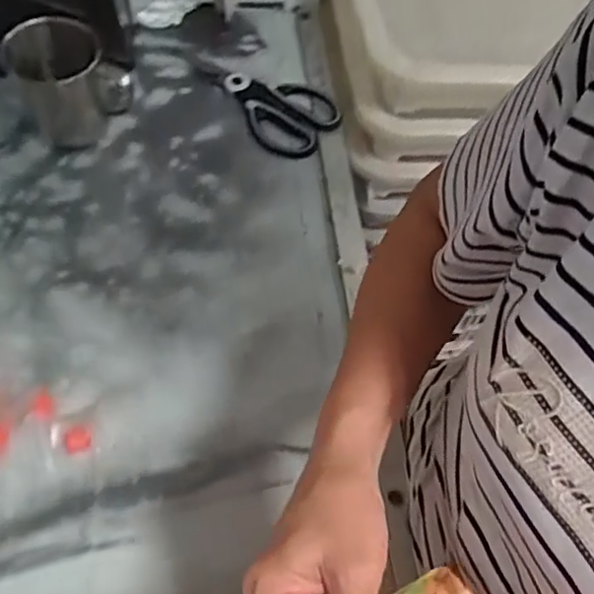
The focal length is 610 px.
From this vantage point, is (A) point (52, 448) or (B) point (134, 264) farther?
(B) point (134, 264)

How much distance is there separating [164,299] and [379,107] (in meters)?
0.28

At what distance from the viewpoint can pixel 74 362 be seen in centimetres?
47.8

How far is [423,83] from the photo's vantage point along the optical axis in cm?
55.7

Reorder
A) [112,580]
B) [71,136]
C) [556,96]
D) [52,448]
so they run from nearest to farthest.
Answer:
1. [556,96]
2. [112,580]
3. [52,448]
4. [71,136]

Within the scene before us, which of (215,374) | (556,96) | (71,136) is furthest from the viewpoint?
(71,136)

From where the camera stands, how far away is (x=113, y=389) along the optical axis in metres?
0.47

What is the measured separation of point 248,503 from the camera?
424 millimetres

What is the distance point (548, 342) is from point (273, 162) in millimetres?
400

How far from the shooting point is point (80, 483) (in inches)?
16.79

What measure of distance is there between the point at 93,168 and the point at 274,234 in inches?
7.23

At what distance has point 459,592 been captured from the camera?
283 millimetres

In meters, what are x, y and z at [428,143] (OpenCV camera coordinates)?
(0.132, -0.153, 0.632)

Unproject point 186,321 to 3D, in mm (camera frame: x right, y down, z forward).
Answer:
(-91, 21, 503)

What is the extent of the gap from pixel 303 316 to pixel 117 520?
0.707 feet

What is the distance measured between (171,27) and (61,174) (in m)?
0.22

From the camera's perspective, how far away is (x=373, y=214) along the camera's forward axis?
2.414 feet

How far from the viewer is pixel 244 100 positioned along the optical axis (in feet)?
2.07

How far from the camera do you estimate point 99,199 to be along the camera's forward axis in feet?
1.87

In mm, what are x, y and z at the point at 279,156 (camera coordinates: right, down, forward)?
(-17, -135, 608)

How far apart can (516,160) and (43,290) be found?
1.278 ft

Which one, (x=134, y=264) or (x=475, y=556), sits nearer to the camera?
(x=475, y=556)
